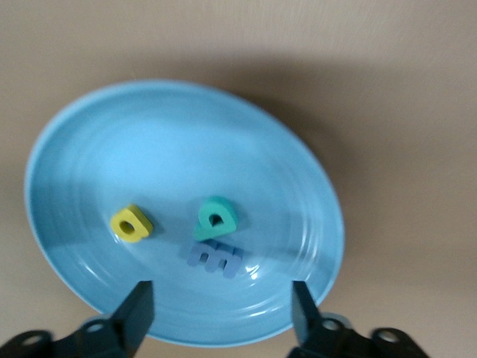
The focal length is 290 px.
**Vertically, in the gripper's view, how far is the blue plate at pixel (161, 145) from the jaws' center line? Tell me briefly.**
Approximately 8.3 centimeters up.

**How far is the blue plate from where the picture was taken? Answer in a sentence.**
The depth is 17.0 centimeters.

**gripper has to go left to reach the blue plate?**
Yep.

